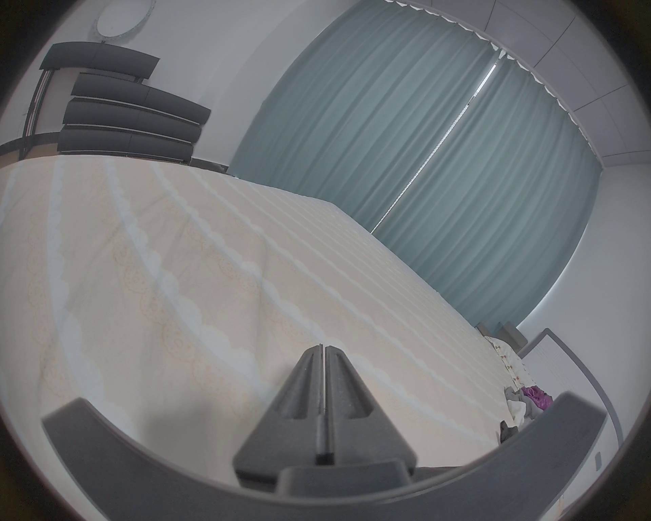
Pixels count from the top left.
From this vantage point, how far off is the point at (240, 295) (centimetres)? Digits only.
13.9

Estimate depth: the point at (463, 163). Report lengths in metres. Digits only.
1.000

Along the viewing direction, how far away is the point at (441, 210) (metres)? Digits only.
1.149

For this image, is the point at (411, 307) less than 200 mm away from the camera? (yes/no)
no

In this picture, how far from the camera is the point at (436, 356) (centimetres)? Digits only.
26.9

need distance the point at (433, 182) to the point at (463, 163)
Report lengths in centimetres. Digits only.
29.8

